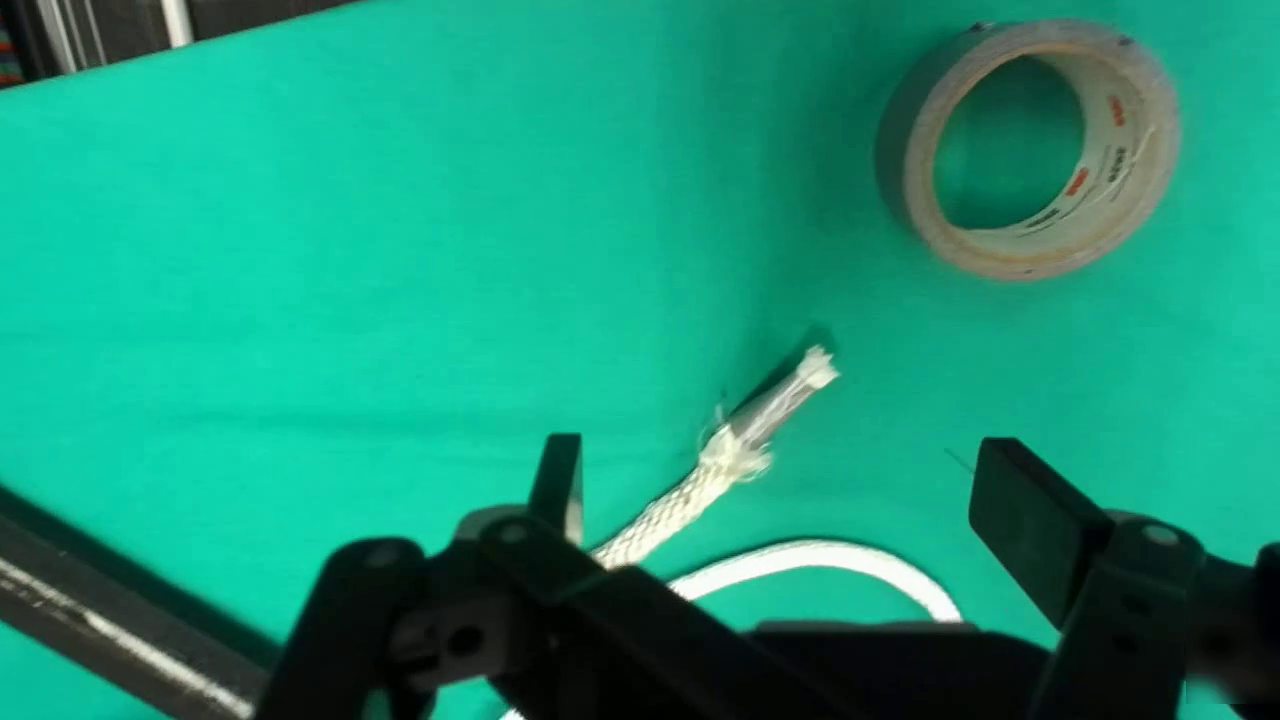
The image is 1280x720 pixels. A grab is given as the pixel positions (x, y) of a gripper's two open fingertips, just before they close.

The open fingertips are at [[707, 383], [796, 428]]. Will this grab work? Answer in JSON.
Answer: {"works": true}

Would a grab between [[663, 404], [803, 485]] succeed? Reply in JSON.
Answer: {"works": true}

